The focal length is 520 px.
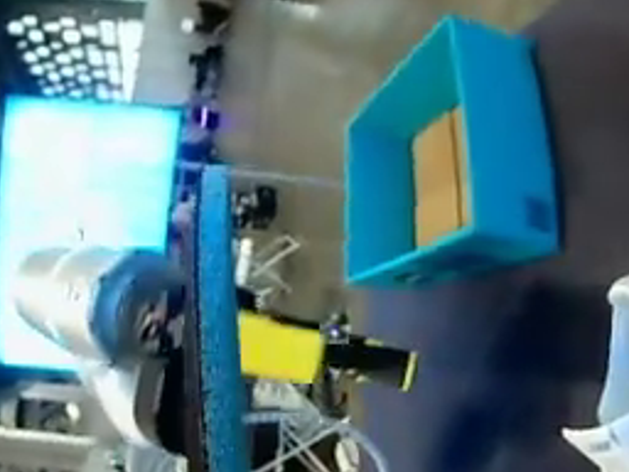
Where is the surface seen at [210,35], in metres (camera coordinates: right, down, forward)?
(-1.403, -2.911, 6.960)

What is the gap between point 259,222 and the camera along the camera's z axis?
199.34 inches

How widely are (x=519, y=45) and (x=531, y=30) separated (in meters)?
0.040

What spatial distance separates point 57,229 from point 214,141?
18.783ft

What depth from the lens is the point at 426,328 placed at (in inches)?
34.56

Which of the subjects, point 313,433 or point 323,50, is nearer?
point 313,433

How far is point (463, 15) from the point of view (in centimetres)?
223.4

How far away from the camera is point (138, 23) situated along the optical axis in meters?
6.907

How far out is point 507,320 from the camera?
67.7 cm

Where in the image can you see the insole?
(217,338)

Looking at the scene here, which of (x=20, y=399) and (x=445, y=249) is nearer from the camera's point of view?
(x=445, y=249)

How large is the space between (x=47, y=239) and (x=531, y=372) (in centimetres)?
166.2

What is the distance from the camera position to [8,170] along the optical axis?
5.258 ft

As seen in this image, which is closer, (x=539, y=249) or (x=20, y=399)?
(x=539, y=249)

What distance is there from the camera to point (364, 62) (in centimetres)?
336.5

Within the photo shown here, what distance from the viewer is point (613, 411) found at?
36.5cm

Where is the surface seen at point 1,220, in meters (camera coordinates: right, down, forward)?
(-1.120, -0.085, 1.627)

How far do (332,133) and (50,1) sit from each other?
547.5 cm
